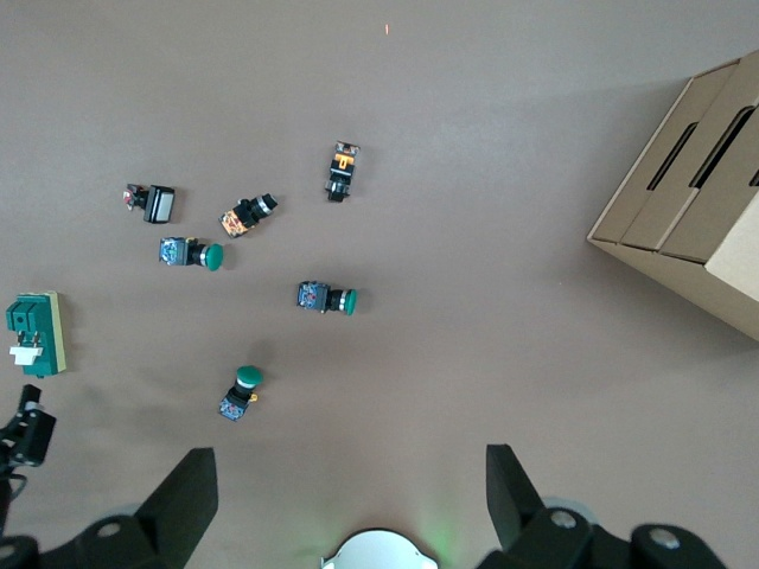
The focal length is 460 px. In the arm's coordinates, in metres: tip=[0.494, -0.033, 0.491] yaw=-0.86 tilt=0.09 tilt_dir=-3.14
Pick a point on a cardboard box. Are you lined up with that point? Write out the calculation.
Cardboard box: at (681, 216)
Spot straight below the gripper: (390, 265)
Error right in the picture ≈ 0.300 m
Error up in the picture ≈ 0.071 m
Picture right, in the arm's axes = (cos(yaw), sin(yaw)) = (cos(-0.86), sin(-0.86)) = (0.652, -0.758)
Picture up, in the arm's axes = (-sin(yaw), cos(yaw)) = (0.758, 0.652)
Move = error right × picture right + error up × picture up = 0.300 × (0.652, -0.758) + 0.071 × (0.758, 0.652) = (0.249, -0.181) m
New position = tip + move = (0.494, -0.033) + (0.249, -0.181) = (0.743, -0.214) m
Length of the move = √(0.249² + (-0.181)²) = 0.308 m
Lined up (within 0.02 m)? 0.308 ≥ 0.02, so no
